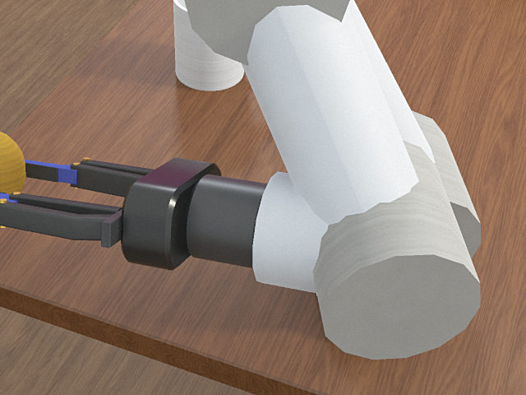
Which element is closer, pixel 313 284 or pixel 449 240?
pixel 449 240

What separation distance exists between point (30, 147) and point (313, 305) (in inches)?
12.35

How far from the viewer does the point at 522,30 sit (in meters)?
1.003

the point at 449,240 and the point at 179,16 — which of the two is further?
the point at 179,16

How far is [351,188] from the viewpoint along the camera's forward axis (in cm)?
48.2

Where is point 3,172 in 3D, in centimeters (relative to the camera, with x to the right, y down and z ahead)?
(-16.7, -1.6, 57.0)

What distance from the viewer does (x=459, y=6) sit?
103.6cm

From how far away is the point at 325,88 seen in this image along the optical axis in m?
0.476

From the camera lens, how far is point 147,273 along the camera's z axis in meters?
0.710

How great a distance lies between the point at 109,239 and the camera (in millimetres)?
507

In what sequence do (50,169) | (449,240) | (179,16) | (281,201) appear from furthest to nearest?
(179,16)
(50,169)
(281,201)
(449,240)

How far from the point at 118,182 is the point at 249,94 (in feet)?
1.061

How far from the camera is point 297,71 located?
475 mm

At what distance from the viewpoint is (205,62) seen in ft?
2.862

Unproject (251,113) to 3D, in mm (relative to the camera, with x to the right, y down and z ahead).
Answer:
(-12, -83, 871)

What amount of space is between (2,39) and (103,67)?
1233 mm

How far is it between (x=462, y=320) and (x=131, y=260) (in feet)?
0.640

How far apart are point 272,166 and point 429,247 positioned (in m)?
0.366

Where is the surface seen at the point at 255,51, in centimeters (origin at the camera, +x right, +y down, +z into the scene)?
(-0.4, -8.0, 48.4)

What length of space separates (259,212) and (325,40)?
0.104 m

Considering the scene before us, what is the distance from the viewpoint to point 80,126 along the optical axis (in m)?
0.845

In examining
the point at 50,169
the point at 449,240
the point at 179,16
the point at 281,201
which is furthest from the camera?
the point at 179,16
